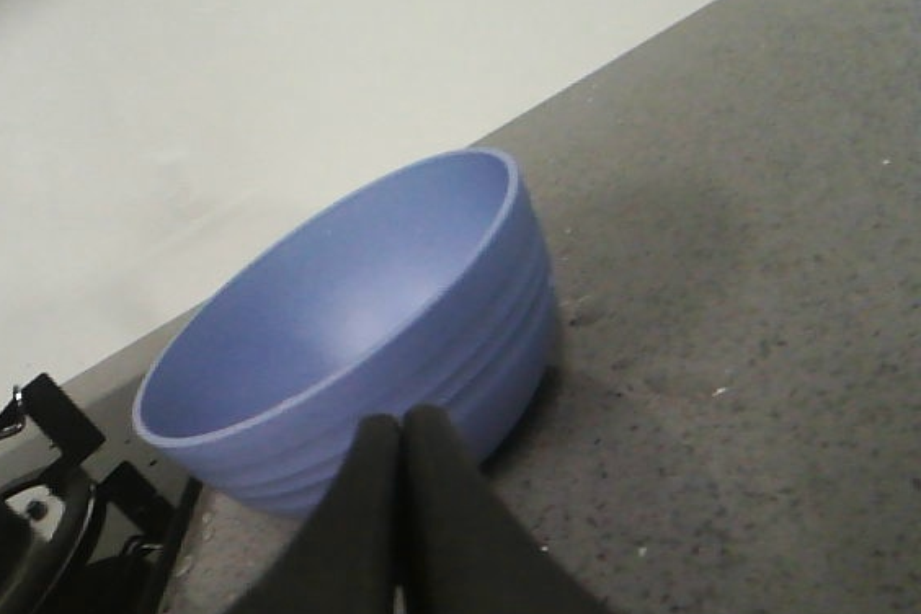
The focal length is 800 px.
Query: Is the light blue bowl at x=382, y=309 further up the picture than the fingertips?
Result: yes
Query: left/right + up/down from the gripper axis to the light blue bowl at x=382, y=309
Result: left by 0.7 cm, down by 6.9 cm
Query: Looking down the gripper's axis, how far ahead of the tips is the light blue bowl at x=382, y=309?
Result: ~20.6 cm
